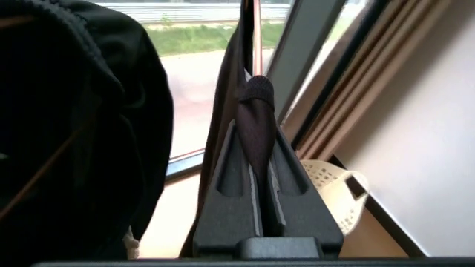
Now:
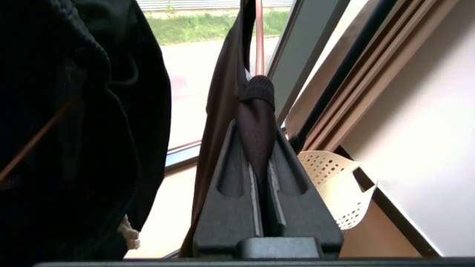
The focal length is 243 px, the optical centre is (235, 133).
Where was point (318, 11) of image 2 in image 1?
[310, 27]
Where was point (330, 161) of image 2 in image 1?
[324, 170]
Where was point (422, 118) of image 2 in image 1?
[411, 128]
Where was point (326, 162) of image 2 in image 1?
[320, 171]
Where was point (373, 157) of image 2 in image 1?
[366, 166]
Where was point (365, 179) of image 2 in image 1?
[358, 188]
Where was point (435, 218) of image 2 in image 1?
[426, 225]
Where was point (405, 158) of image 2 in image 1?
[396, 166]
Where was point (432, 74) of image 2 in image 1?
[419, 86]
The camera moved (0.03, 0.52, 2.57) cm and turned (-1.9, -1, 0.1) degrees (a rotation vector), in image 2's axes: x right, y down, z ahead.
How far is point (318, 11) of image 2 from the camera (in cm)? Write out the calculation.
In image 1: (310, 27)
Lens distortion: small
With the camera's turn undone = (310, 27) rotated by (1.9, 1, -0.1) degrees = (316, 16)
Shift in y = 16 - 11 = 5 px, too small to triangulate
Estimated depth: about 72.6 cm
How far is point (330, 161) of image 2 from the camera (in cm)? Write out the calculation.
In image 1: (324, 170)
Lens distortion: small
With the camera's turn undone = (324, 170) rotated by (1.9, 1, -0.1) degrees = (328, 162)
Shift in x = 328 - 330 = -2 px, too small to triangulate
Estimated depth: about 112.1 cm
